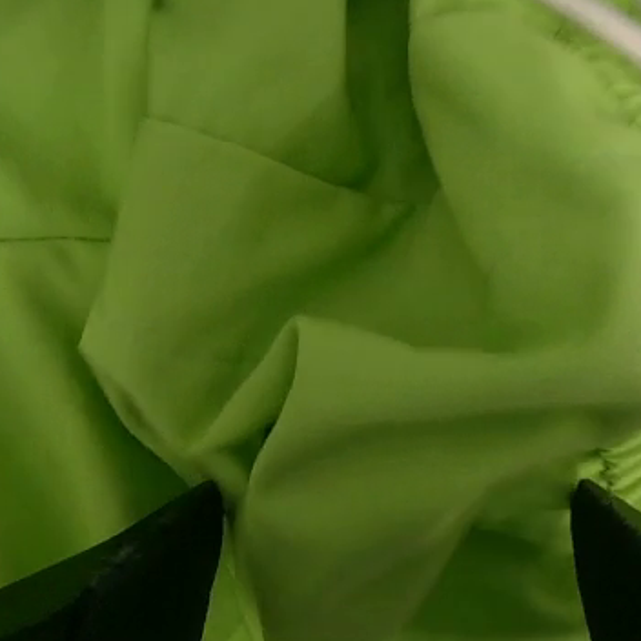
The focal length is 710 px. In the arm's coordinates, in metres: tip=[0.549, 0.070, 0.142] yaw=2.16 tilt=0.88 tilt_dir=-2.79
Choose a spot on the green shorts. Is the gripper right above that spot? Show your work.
Green shorts: at (359, 441)
Where the gripper would land: (392, 494)
Error right in the picture ≈ -0.014 m
Error up in the picture ≈ 0.014 m
Picture right, in the arm's axes = (cos(yaw), sin(yaw)) = (cos(2.16), sin(2.16)) = (-0.556, 0.831)
Picture up, in the arm's axes = (-sin(yaw), cos(yaw)) = (-0.831, -0.556)
Move = error right * picture right + error up * picture up = -0.014 * (-0.556, 0.831) + 0.014 * (-0.831, -0.556) = (-0.004, -0.019) m
New position = tip + move = (0.549, 0.070) + (-0.004, -0.019) = (0.545, 0.051) m
Length of the move = sqrt((-0.004)^2 + (-0.019)^2) = 0.019 m
Lined up (within 0.02 m)? 0.019 < 0.02, so yes
